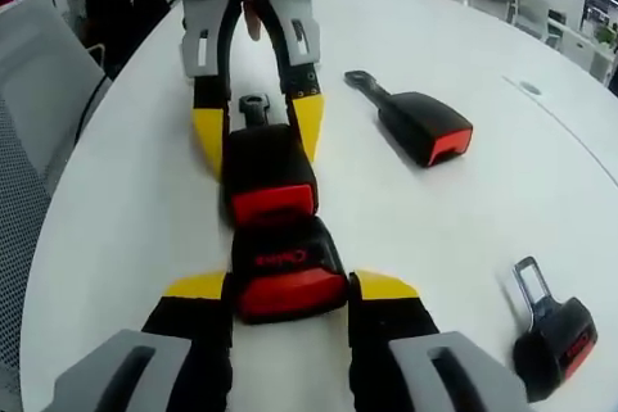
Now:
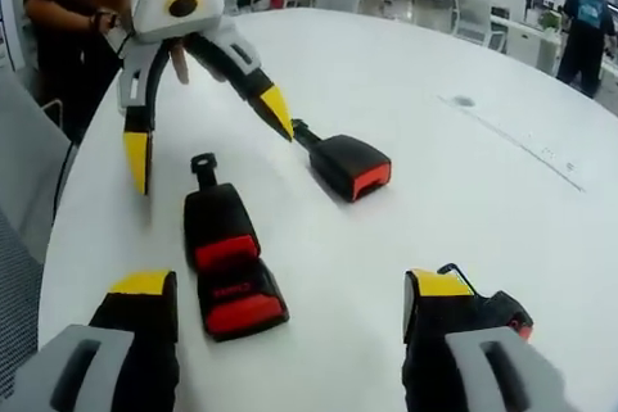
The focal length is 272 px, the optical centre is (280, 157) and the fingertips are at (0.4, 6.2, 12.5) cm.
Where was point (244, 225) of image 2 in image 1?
[302, 173]
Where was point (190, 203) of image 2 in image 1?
[233, 143]
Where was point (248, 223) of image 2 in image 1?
[308, 171]
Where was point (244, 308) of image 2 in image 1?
[296, 285]
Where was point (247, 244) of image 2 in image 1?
[303, 196]
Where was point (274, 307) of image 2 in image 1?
[336, 286]
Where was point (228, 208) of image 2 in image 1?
[281, 153]
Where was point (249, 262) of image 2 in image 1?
[304, 220]
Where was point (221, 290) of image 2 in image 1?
[266, 257]
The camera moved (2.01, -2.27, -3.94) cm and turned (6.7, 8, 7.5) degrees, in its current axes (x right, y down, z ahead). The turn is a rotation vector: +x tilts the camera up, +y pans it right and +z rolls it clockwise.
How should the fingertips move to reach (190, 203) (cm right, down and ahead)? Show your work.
In image 1: (233, 143)
Lens distortion: too large to triangulate
Depth by eye ≈ 21.7 cm
Right of the camera ≈ -7.5 cm
Down from the camera ≈ 3.9 cm
Offset = (right, down, depth) − fingertips = (-7.5, 3.9, 21.7) − (0.4, 6.2, 12.5) = (-7.9, -2.3, 9.2) cm
If I closed now, would that point be between the fingertips? no
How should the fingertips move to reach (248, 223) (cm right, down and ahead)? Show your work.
In image 1: (308, 171)
Lens distortion: small
Corrected for the turn = (308, 171) rotated by (-6.7, -8, -7.5) degrees = (274, 202)
Parallax in x = 274 − 248 = 26 px
Pixels from centre = 274 − 280 = -6 px
Depth = (focal length × move right − pixels from centre × move ahead) ÷ parallax = (272 × 2.01 − (-6) × (-3.94)) ÷ 26 = (546.72 − 23.64) ÷ 26 = 523.08 ÷ 26 = 20.1 cm
Right of the camera ≈ -2.4 cm
Down from the camera ≈ 5.1 cm
Offset = (right, down, depth) − fingertips = (-2.4, 5.1, 20.1) − (0.4, 6.2, 12.5) = (-2.8, -1.1, 7.6) cm
If I closed now, would that point be between the fingertips? no
